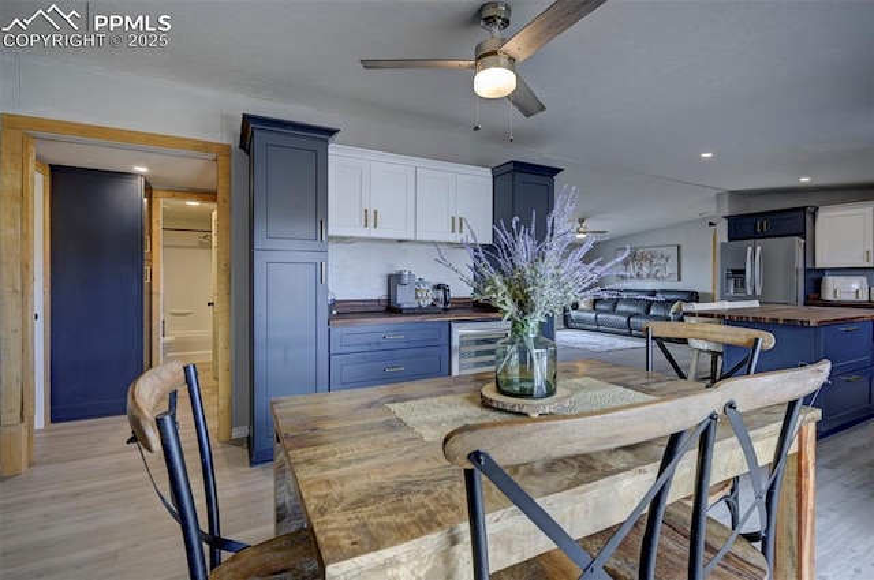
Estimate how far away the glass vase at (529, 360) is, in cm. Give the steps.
Opposite edges: (514, 328), (514, 397)
Actual span ≈ 21.7 cm
Span in the image = 397 - 328 = 69 px
Focal length ≈ 410 px
Depth = focal length × actual span / span in the image = 410 × 21.7 / 69 = 128.9 cm
